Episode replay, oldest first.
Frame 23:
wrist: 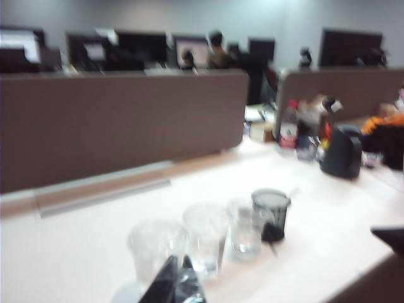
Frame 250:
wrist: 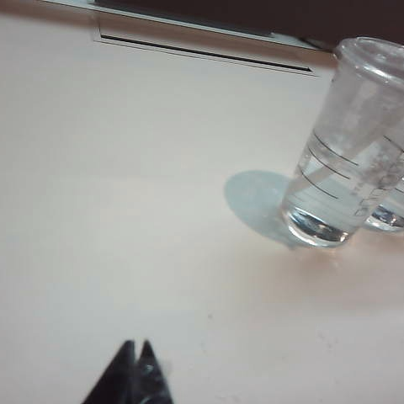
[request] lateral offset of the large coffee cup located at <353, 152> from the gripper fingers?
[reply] Right 12.0 cm.
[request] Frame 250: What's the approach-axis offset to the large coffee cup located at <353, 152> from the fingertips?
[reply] Approximately 16.4 cm.
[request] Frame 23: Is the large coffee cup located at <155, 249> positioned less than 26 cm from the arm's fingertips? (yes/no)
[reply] No.
